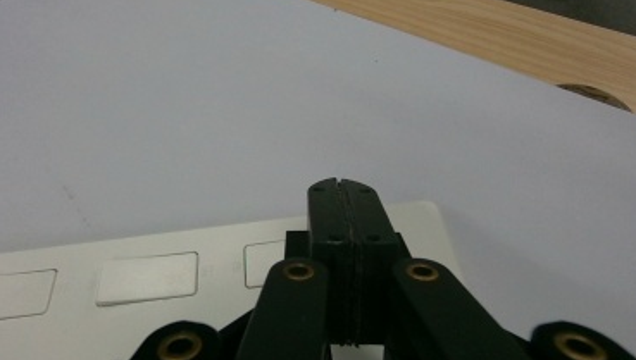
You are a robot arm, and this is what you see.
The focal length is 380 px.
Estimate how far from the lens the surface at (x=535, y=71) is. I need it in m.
About 0.224 m
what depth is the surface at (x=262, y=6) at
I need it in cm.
About 23.2 cm
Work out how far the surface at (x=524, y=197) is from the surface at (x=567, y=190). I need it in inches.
About 0.7 in
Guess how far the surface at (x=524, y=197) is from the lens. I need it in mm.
About 151 mm
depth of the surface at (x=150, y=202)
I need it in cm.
About 15.3 cm
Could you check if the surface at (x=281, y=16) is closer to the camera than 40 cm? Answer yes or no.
Yes
